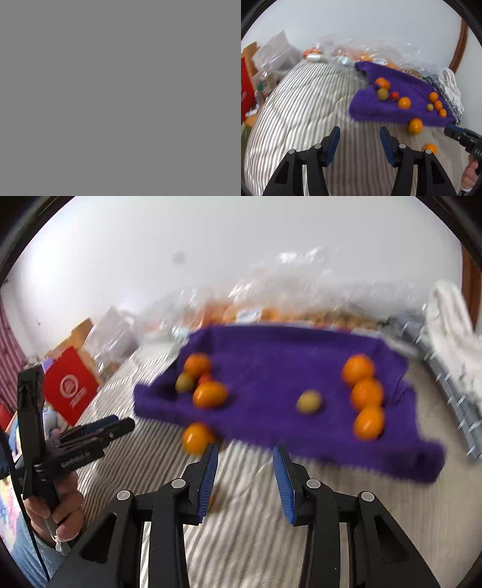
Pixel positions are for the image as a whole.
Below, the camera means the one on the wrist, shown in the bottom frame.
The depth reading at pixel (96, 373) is 23 inches.
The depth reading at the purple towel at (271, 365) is 11 inches.
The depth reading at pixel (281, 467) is 4 inches.
